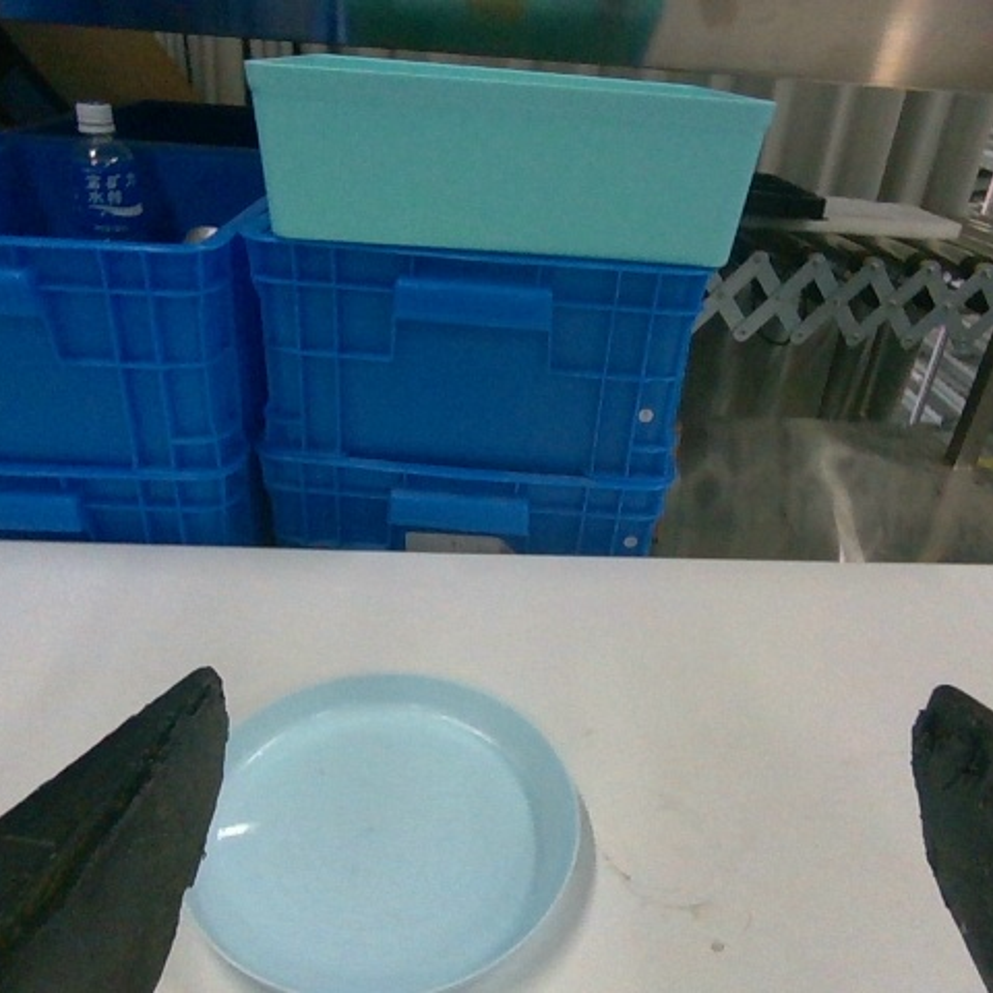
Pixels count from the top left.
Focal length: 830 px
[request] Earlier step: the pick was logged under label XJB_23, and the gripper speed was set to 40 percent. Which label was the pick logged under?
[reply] Label XJB_23
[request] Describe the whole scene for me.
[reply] A round light blue plate sits on a white table, with dark gripper fingers at the left and right edges. Behind the table are stacked blue plastic crates, with a mint green bin on top of one stack and a clear bottle with a white cap in another crate. Metal equipment with a criss-cross frame is visible at the right.
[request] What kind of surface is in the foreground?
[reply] It is a flat white tabletop with a few small marks on it.
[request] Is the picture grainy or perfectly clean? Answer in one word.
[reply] Grainy
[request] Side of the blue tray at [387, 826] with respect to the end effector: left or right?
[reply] Left
